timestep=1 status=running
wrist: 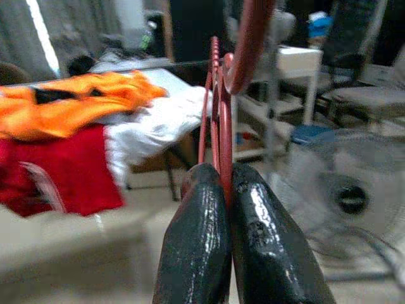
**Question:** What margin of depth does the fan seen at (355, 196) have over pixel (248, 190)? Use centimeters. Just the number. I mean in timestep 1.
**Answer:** 76.0

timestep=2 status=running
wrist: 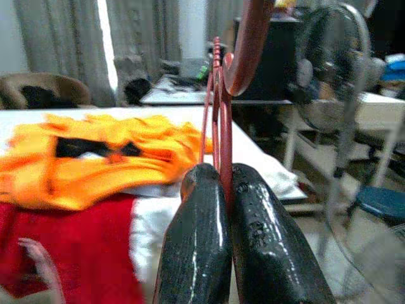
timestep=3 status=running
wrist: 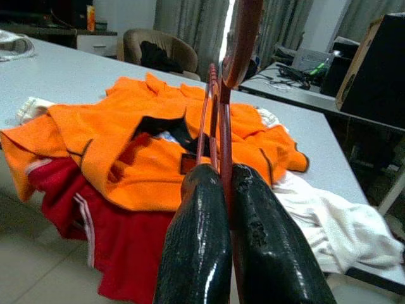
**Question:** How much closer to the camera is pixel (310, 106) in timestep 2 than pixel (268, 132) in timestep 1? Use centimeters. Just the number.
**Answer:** 23.3

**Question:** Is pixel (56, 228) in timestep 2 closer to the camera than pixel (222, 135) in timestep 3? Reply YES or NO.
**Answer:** NO

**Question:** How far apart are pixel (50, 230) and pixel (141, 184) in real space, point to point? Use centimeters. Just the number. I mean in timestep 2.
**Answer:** 11.9

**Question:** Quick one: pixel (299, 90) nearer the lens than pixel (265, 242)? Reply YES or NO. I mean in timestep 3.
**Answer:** NO

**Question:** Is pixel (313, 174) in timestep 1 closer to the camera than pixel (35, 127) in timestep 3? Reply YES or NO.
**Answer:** NO

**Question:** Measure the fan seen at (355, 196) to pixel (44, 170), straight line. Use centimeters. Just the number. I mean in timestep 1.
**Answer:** 87.5

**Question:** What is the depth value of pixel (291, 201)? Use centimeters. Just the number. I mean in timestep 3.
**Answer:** 31.5

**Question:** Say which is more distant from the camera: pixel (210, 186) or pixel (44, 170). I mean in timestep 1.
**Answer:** pixel (44, 170)

